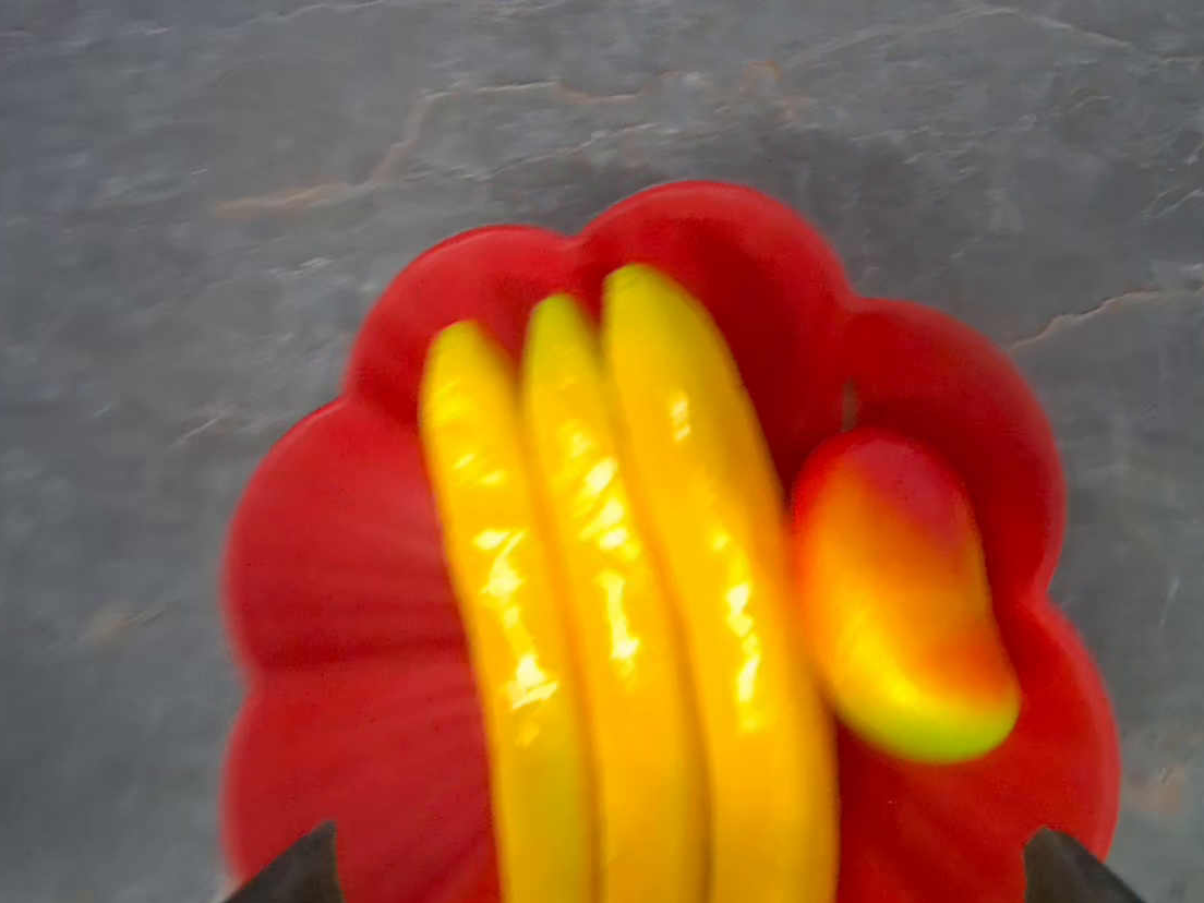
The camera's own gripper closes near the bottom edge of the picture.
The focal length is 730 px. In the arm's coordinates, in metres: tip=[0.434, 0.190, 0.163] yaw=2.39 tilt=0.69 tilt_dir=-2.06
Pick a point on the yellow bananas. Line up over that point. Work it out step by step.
Yellow bananas: pixel (618, 563)
Spot straight below the gripper: (754, 738)
Offset right in the picture ≈ -0.037 m
Offset up in the picture ≈ 0.043 m
Picture right, in the arm's axes = (cos(yaw), sin(yaw)) = (cos(2.39), sin(2.39)) = (-0.731, 0.683)
Picture up, in the arm's axes = (-sin(yaw), cos(yaw)) = (-0.683, -0.731)
Move = offset right × picture right + offset up × picture up = -0.037 × (-0.731, 0.683) + 0.043 × (-0.683, -0.731) = (-0.002, -0.057) m
Target = tip + move = (0.434, 0.190) + (-0.002, -0.057) = (0.432, 0.133) m
Length of the move = √((-0.002)² + (-0.057)²) = 0.057 m
Lined up before the move (within 0.02 m)? 0.057 ≥ 0.02, so no
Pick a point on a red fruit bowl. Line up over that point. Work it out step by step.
Red fruit bowl: pixel (349, 596)
Spot straight below the gripper: (754, 738)
Offset right in the picture ≈ -0.137 m
Offset up in the picture ≈ 0.036 m
Picture right, in the arm's axes = (cos(yaw), sin(yaw)) = (cos(2.39), sin(2.39)) = (-0.731, 0.683)
Picture up, in the arm's axes = (-sin(yaw), cos(yaw)) = (-0.683, -0.731)
Move = offset right × picture right + offset up × picture up = -0.137 × (-0.731, 0.683) + 0.036 × (-0.683, -0.731) = (0.076, -0.120) m
Target = tip + move = (0.434, 0.190) + (0.076, -0.120) = (0.510, 0.070) m
Length of the move = √(0.076² + (-0.120)²) = 0.142 m
Lined up before the move (within 0.02 m)? 0.142 ≥ 0.02, so no
